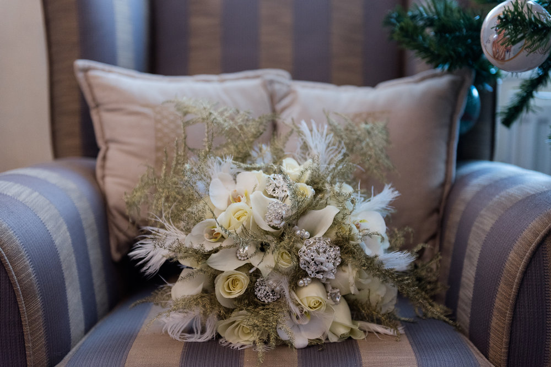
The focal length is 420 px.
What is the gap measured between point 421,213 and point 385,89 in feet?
1.02

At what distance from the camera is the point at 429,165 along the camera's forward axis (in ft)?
3.07

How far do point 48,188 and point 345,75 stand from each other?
34.8 inches

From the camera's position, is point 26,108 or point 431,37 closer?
point 431,37

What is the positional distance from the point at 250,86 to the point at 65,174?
467 millimetres

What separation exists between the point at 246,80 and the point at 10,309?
71 cm

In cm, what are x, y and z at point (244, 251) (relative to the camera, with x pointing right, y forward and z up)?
(-5, 63, -10)

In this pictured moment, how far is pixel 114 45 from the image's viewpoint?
3.72 feet

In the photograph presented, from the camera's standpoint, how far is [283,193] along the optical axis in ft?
2.08

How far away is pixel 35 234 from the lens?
646mm

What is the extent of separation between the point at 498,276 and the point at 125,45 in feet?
3.48

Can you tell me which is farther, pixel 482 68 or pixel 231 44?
pixel 231 44

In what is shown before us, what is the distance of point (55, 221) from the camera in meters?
0.71

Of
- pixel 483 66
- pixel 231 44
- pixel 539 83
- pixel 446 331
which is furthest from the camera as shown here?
pixel 231 44

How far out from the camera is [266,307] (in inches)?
25.1

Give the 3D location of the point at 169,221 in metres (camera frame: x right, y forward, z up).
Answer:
(-0.17, 0.68, -0.06)

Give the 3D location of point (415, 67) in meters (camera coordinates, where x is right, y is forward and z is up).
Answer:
(0.41, 1.23, 0.34)

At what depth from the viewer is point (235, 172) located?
0.70m

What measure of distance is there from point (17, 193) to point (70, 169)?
9.5 inches

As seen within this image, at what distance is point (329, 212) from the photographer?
2.10 ft

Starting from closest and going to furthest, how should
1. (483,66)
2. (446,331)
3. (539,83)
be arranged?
1. (446,331)
2. (539,83)
3. (483,66)

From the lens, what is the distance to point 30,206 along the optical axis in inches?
26.7

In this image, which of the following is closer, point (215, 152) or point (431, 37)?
point (215, 152)
